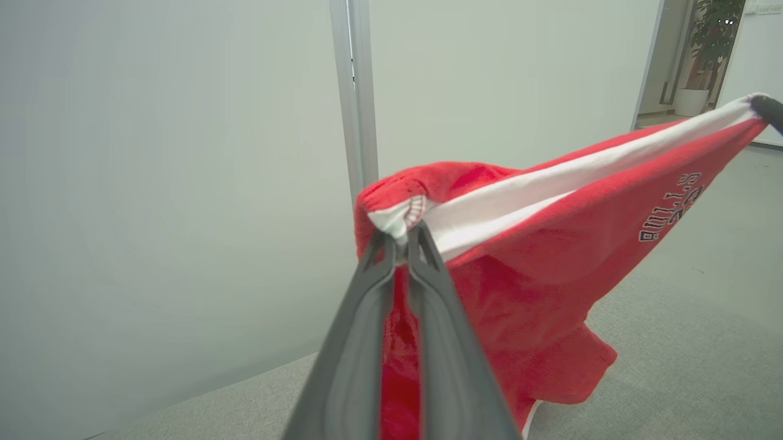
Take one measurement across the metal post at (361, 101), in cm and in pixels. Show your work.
Real size ≈ 5.5 cm
Edge pixels: (341, 103), (374, 101)
Apparent size = √((374 − 341)² + (103 − 101)²) = 33 px
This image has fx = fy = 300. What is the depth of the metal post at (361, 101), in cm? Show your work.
Depth = focal length × real size ÷ apparent size = 300 × 5.5 ÷ 33 = 50.0 cm
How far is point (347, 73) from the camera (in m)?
0.469
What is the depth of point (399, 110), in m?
0.525
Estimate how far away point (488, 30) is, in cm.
55.8
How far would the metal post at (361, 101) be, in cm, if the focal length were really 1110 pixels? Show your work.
Depth = focal length × real size ÷ apparent size = 1110 × 5.5 ÷ 33 = 185.0 cm
